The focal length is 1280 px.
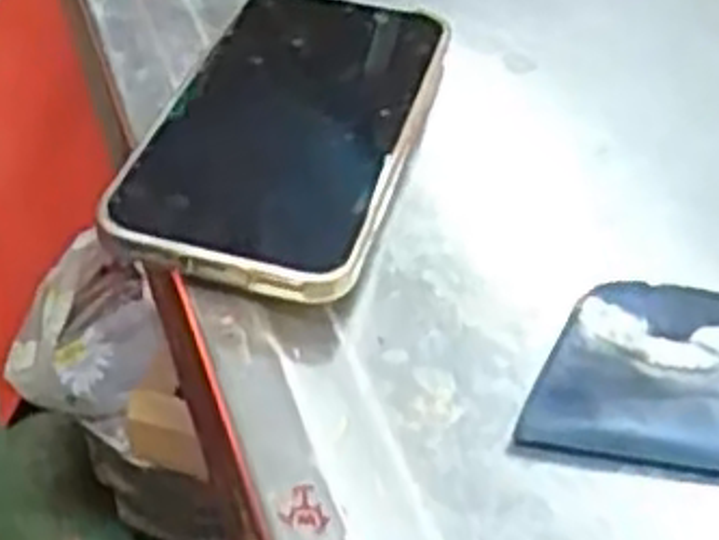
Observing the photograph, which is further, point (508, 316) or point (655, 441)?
point (508, 316)

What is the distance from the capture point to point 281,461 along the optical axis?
0.32 metres

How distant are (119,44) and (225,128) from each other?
6.3cm

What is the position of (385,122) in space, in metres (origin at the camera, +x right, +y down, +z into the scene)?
(0.008, -0.046, 0.401)

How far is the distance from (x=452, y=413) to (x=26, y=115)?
3.472 ft

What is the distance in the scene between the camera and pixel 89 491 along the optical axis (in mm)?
1103

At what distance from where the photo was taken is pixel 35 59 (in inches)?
51.92

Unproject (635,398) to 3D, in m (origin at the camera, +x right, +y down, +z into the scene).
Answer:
(0.071, 0.033, 0.336)

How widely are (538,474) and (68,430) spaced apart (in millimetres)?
873

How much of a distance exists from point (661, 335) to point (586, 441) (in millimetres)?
40

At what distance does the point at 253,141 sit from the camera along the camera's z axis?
39.2cm

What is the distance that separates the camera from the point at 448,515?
1.023 feet

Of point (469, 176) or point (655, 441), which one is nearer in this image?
point (655, 441)

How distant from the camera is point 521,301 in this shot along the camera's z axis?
36.9 cm

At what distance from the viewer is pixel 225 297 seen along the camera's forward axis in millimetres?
353

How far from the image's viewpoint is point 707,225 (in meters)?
0.41

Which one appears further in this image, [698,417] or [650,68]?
[650,68]

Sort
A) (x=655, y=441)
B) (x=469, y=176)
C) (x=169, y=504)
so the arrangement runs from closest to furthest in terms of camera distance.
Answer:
1. (x=655, y=441)
2. (x=469, y=176)
3. (x=169, y=504)

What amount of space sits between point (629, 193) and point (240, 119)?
126 mm

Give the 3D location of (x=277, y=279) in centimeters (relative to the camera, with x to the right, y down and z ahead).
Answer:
(-2.2, 0.3, 34.6)

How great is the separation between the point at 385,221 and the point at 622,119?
0.11 meters

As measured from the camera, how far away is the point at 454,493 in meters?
0.32

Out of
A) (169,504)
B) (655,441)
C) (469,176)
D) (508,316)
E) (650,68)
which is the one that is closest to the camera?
(655,441)
